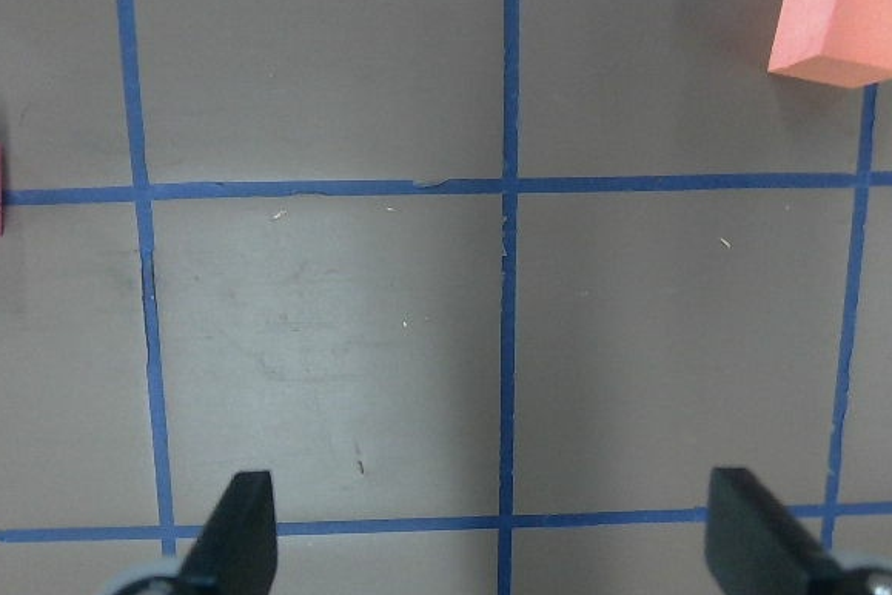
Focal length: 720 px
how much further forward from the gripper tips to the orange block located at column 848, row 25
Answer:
About 29.2cm.
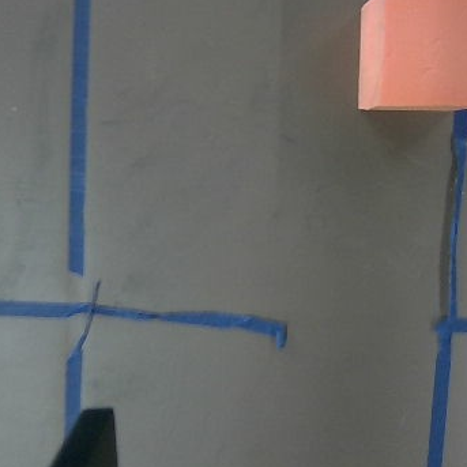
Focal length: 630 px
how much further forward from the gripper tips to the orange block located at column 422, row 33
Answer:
About 18.6cm.
